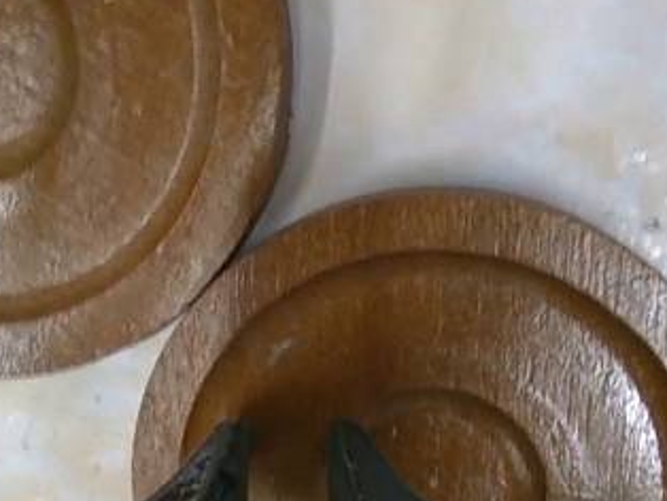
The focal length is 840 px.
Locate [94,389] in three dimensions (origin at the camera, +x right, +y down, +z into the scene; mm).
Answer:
(-46, 27, 158)

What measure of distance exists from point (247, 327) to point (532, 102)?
0.06 meters

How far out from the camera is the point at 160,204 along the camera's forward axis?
140 millimetres

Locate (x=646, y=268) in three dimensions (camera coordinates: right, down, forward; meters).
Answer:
(0.050, 0.003, 0.134)

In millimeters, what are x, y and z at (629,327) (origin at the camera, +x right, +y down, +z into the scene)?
(48, 13, 136)

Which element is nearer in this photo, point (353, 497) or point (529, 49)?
point (353, 497)

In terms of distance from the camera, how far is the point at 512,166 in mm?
143

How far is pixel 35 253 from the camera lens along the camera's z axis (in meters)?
0.14

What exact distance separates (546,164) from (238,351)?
6.1 cm

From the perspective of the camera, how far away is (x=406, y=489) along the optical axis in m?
0.11

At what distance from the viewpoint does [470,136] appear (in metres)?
0.14

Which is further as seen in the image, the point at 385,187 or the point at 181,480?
the point at 385,187

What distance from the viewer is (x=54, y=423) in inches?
6.29

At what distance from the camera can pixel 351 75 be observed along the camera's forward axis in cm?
14.3

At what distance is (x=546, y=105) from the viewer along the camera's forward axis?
0.14 m

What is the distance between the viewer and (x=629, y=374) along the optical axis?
0.14 metres

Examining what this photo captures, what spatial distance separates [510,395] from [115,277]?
0.07 metres

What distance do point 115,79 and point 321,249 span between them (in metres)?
0.04

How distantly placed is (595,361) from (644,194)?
0.097ft

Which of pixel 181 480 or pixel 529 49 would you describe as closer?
pixel 181 480
